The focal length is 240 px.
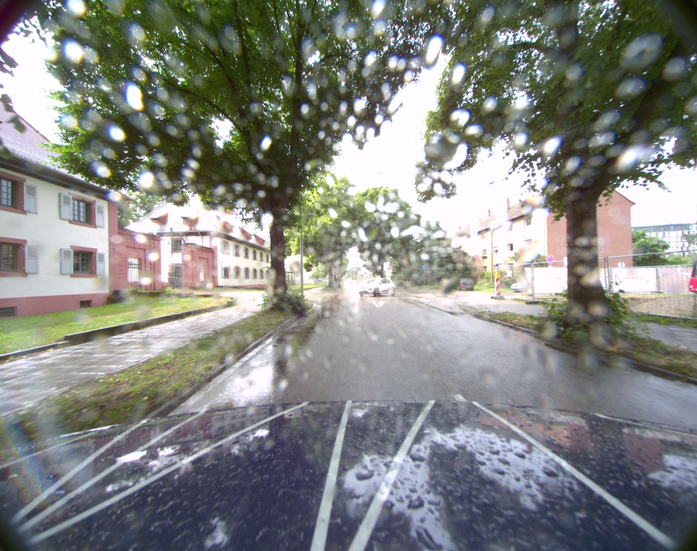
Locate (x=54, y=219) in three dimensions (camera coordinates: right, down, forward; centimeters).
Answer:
(-1536, -306, 1274)

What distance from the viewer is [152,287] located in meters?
19.1

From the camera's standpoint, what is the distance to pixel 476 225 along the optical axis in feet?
154

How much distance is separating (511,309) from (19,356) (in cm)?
1508

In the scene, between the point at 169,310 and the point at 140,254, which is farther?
the point at 140,254

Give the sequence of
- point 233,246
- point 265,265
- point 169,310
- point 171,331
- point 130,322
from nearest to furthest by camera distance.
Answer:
1. point 171,331
2. point 130,322
3. point 169,310
4. point 233,246
5. point 265,265

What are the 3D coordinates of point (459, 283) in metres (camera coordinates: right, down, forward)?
(12.59, 0.56, 28.16)

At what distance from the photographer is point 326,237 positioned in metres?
29.9

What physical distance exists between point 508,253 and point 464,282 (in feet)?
40.2

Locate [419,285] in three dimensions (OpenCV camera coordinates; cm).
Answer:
(968, 101, 3412)

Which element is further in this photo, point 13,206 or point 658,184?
point 13,206

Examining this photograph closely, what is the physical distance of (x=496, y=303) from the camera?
44.3ft

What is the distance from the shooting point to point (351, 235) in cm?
3372

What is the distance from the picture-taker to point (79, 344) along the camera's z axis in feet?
18.8

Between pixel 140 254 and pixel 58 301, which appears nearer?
pixel 58 301

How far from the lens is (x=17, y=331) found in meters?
7.24

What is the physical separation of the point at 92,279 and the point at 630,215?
48.7 metres

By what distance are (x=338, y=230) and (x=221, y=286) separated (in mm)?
14992

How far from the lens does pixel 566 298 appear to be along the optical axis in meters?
5.92

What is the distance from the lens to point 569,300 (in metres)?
5.78

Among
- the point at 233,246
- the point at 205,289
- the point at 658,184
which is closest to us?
the point at 658,184

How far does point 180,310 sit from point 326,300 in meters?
8.98

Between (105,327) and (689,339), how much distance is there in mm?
15508
